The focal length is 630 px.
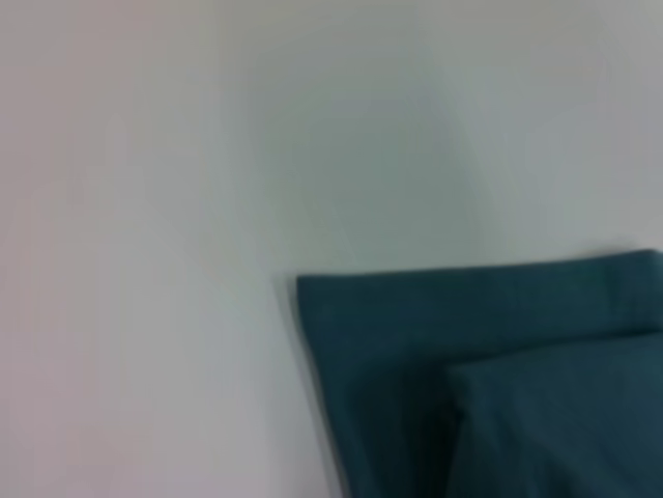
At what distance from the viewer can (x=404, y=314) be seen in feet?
0.79

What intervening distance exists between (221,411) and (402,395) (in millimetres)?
65

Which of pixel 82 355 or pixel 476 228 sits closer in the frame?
pixel 82 355

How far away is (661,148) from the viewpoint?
1.189ft

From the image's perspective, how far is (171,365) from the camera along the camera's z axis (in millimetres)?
198

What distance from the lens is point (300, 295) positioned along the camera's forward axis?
0.738 feet

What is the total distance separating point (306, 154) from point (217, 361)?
0.10 meters

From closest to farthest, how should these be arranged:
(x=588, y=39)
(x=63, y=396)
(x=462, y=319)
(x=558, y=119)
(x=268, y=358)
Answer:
(x=63, y=396) < (x=268, y=358) < (x=462, y=319) < (x=558, y=119) < (x=588, y=39)

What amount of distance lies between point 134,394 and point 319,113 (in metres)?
0.14

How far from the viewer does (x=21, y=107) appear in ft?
0.71

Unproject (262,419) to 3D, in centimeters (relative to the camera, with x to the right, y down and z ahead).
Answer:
(-2.0, 5.3, 20.2)

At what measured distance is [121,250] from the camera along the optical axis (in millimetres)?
208

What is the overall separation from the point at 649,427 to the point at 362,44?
208mm

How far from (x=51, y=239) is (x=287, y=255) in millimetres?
79

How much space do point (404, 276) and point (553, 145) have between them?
0.430 ft

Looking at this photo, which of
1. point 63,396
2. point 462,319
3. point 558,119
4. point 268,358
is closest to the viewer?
point 63,396

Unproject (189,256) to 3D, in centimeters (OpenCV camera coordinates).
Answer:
(-4.7, 0.1, 21.6)

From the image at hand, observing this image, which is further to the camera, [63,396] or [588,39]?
[588,39]

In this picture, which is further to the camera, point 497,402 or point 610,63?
point 610,63

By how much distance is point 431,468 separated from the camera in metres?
0.22

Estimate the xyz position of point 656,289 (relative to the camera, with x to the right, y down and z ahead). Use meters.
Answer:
(0.152, 0.017, 0.293)

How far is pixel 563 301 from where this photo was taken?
0.27m

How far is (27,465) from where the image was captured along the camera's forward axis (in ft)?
0.56
